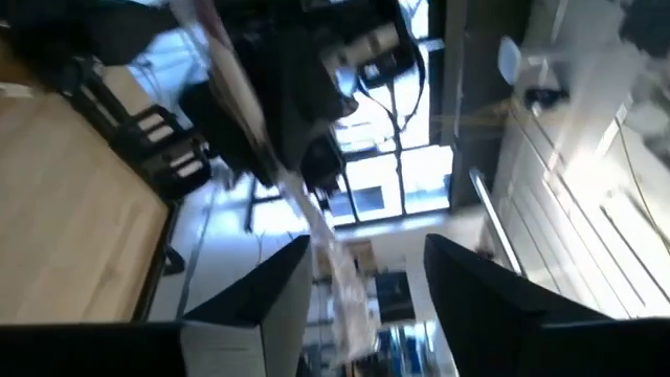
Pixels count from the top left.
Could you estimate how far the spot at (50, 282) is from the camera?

18.1 in

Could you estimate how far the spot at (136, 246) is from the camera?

24.9 in

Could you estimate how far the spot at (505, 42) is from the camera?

86.9 in

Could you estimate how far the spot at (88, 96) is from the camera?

22.2 in

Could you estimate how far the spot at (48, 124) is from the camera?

19.6 in

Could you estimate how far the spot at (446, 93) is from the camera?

143.9 in

